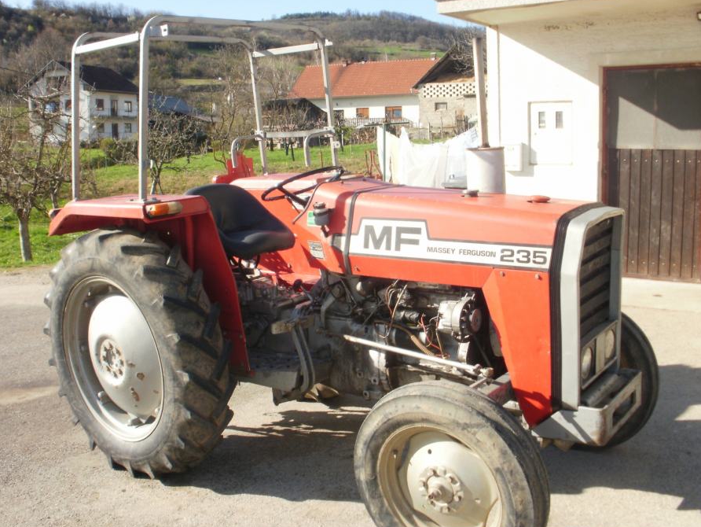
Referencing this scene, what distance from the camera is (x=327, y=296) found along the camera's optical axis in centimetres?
417

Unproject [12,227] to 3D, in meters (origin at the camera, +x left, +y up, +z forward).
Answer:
(7.52, 0.80, 17.07)

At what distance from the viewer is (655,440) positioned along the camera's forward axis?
14.3 ft

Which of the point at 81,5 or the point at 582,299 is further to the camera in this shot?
the point at 81,5

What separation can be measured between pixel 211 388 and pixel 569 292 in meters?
1.77

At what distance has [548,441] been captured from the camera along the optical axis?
3432 millimetres

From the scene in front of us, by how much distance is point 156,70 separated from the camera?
41214mm

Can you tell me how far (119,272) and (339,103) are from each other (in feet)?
201

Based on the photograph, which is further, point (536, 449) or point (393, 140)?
point (393, 140)

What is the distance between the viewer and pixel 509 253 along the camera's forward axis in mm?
3393

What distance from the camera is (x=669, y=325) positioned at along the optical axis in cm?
653

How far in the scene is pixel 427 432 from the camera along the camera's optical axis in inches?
129

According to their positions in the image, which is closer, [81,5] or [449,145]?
[449,145]

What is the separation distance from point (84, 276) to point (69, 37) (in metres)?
63.0

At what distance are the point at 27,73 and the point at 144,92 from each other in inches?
765

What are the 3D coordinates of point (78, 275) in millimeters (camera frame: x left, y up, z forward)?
(1471, -66, 4139)

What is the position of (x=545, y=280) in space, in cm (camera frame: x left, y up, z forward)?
(-83, -7, 328)

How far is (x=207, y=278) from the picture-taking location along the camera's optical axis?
13.6ft

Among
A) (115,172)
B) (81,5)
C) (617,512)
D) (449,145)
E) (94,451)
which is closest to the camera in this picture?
(617,512)

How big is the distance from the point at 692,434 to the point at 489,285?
1886mm

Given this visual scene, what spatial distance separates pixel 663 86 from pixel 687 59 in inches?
13.8

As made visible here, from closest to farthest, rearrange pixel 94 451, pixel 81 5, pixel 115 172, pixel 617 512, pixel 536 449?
pixel 536 449 → pixel 617 512 → pixel 94 451 → pixel 115 172 → pixel 81 5

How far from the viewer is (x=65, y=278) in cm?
420
